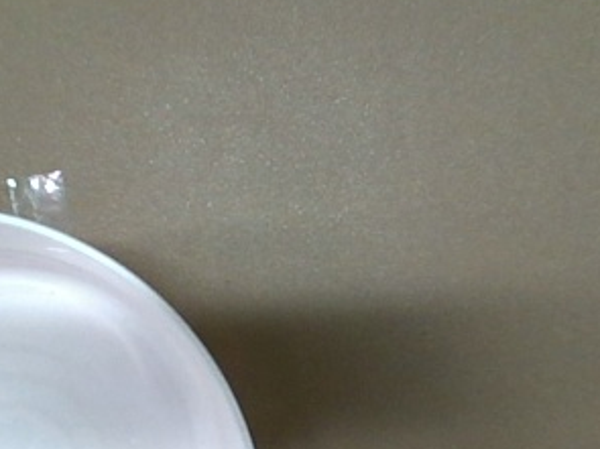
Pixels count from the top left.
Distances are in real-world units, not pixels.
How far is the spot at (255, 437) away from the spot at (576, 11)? 12.6 centimeters
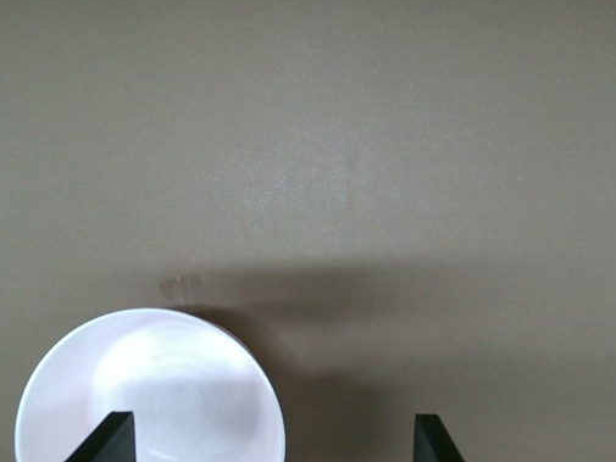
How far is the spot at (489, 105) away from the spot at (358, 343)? 14.2 centimeters
